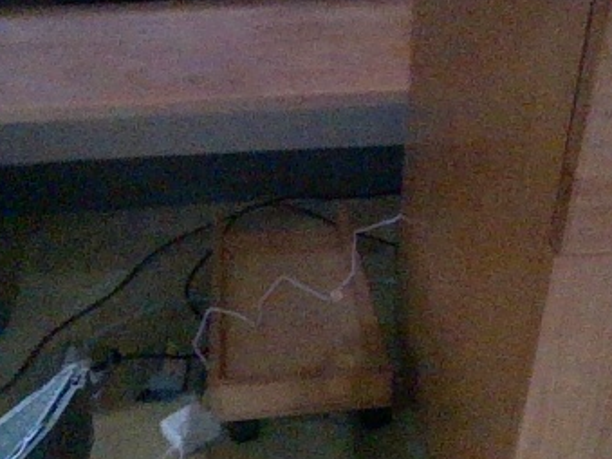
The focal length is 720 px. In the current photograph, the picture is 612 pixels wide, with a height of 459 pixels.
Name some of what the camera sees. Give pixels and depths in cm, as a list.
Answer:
- small wooden trolley (295, 315): 115.8 cm
- white adapter (183, 432): 101.9 cm

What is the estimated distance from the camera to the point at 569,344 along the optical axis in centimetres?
49.0

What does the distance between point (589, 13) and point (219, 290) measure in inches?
35.99

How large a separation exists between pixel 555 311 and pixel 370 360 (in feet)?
1.950

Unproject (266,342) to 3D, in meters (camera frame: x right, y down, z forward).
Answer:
(-0.061, 0.173, 1.106)

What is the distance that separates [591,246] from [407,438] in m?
0.614

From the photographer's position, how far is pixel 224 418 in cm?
99.8

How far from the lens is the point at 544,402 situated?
519mm

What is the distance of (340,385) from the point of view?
39.67 inches

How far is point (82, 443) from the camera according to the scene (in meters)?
0.098

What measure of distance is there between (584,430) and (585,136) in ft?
0.829

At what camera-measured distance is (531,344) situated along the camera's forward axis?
1.643 ft

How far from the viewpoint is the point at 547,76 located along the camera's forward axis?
0.434 metres

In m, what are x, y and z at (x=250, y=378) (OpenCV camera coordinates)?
(-0.079, 0.212, 1.027)

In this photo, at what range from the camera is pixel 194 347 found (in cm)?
114.6
